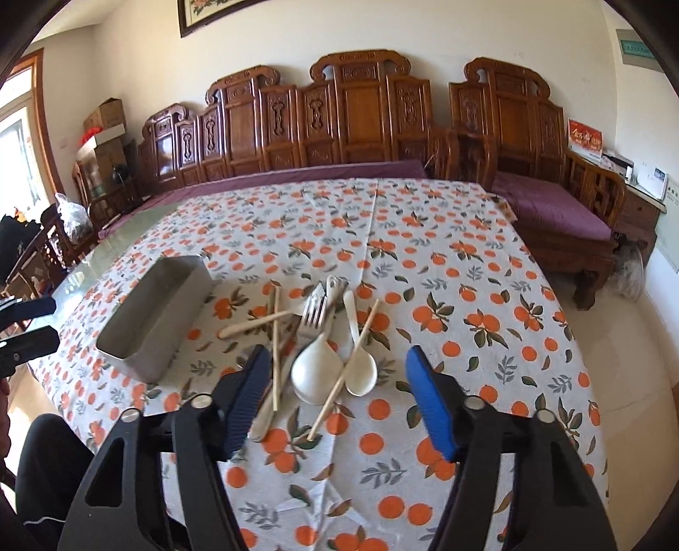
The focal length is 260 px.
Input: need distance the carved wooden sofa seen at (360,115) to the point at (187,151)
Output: About 1.173m
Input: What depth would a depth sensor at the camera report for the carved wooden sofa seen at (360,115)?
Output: About 1.124m
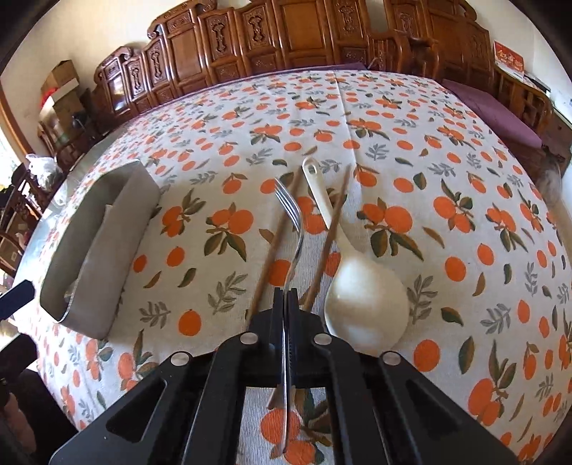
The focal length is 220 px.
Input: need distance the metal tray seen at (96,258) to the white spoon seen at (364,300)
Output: About 0.222m
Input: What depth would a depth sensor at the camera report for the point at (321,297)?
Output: About 0.144m
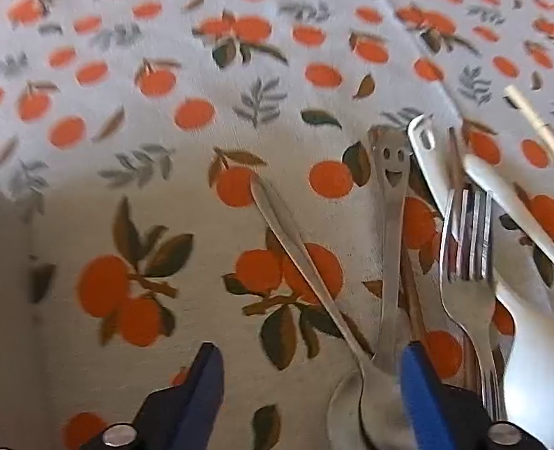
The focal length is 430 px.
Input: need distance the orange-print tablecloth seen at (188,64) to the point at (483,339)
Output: About 0.210m
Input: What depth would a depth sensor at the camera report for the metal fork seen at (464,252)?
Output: About 0.178m
